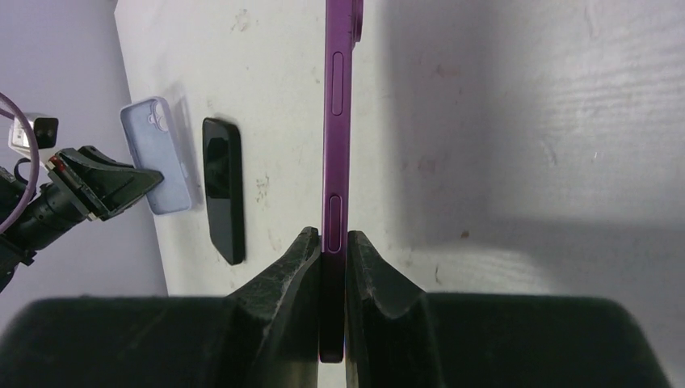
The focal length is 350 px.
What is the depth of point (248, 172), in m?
0.335
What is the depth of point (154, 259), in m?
0.836
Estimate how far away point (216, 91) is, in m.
0.364
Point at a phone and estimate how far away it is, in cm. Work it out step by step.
Pixel: (222, 153)
Edge pixels: (220, 120), (227, 261)
Size in the image = √((227 − 220)² + (261 − 120)²) = 141 px
Physical size ≈ 15.2 cm
Depth = focal length × physical size ÷ size in the image = 350 × 15.2 ÷ 141 = 37.7 cm
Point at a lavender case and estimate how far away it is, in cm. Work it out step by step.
Pixel: (146, 115)
Edge pixels: (141, 101), (173, 212)
Size in the image = √((173 − 141)² + (212 − 101)²) = 116 px
Physical size ≈ 15.1 cm
Depth = focal length × physical size ÷ size in the image = 350 × 15.1 ÷ 116 = 45.6 cm
